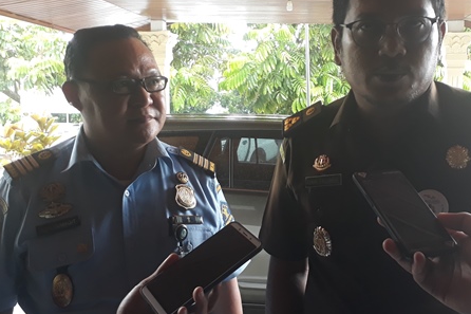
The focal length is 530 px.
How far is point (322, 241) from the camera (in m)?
0.836
